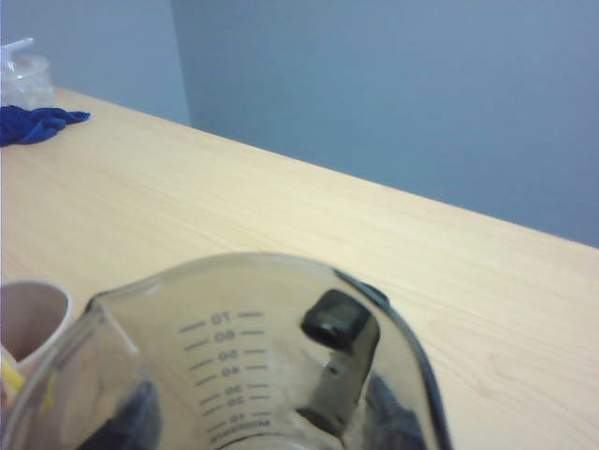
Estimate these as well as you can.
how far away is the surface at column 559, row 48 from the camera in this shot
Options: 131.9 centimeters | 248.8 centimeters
131.9 centimeters
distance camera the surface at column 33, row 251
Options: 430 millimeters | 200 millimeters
430 millimeters
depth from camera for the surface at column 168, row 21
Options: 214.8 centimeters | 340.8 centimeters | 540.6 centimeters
214.8 centimeters
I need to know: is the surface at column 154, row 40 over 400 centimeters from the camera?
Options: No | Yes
No
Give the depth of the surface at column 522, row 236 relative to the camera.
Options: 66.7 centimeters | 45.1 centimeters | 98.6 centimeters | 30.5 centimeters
45.1 centimeters
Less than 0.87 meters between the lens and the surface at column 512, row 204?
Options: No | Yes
No
